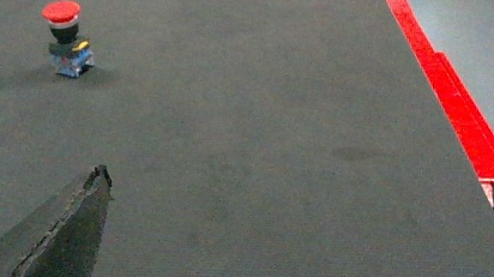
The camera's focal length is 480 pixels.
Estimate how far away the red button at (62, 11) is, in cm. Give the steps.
Physical size ≈ 3.8 cm
Edges: (42, 11), (79, 11)
Apparent size = 79 − 42 = 37 px
Distance = focal length × physical size ÷ apparent size = 480 × 3.8 ÷ 37 = 49.3 cm
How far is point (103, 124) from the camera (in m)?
0.466
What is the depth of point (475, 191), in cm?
39.6
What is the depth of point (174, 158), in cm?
42.5
